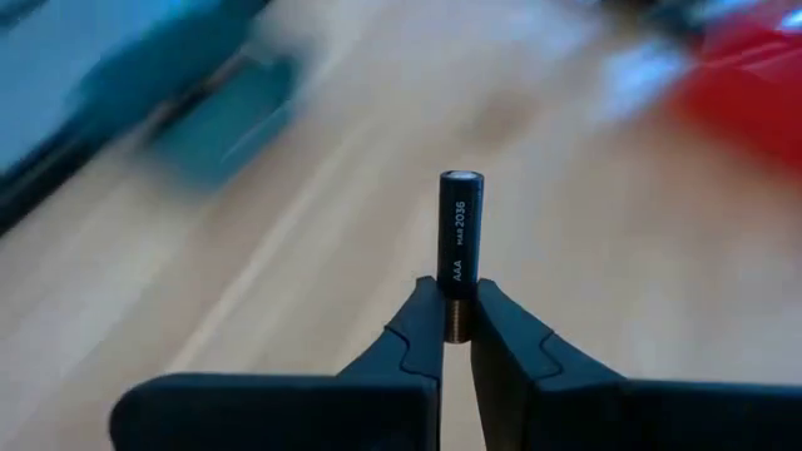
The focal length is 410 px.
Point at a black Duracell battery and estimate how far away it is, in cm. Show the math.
Location: (460, 183)
Endpoints: (454, 341), (462, 171)
Apparent size = √((462 - 454)² + (341 - 171)²) = 170 px
Physical size ≈ 4.2 cm
Depth = focal length · physical size / apparent size = 410 · 4.2 / 170 = 10.1 cm
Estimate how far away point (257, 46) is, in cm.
36.0
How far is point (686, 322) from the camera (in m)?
0.34
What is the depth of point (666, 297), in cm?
34.3
